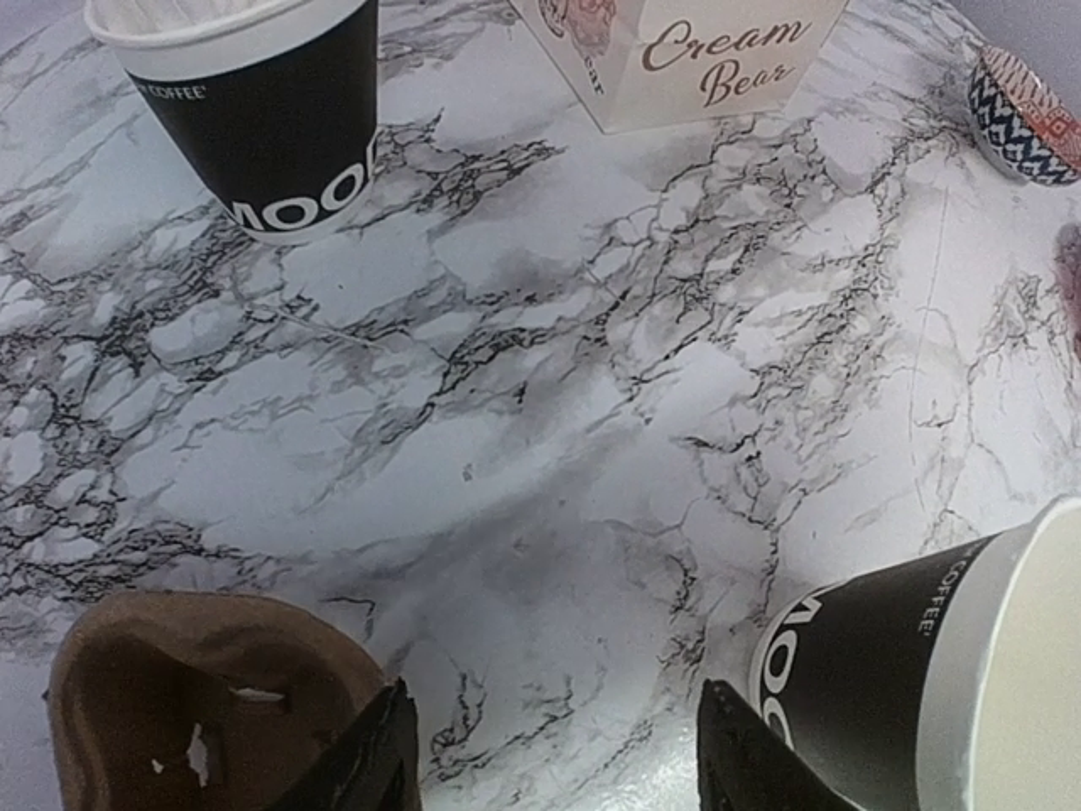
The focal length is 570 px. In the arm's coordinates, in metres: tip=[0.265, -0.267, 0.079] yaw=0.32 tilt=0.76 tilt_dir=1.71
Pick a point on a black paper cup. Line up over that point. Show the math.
Black paper cup: at (260, 92)
Where the gripper would land: (516, 667)
Gap right in the picture ~ -0.077 m
Gap up in the picture ~ 0.138 m
Picture right, in the arm's axes = (cos(yaw), sin(yaw)) = (cos(0.32), sin(0.32)) = (0.949, 0.315)
Picture up, in the arm's axes = (-sin(yaw), cos(yaw)) = (-0.315, 0.949)
Move = gap right * picture right + gap up * picture up = -0.077 * (0.949, 0.315) + 0.138 * (-0.315, 0.949) = (-0.117, 0.107) m
Goal = tip + move = (0.265, -0.267) + (-0.117, 0.107) = (0.148, -0.160) m
Length of the move = sqrt((-0.117)**2 + 0.107**2) = 0.159 m
Already lined up (within 0.02 m)? 0.159 >= 0.02, so no
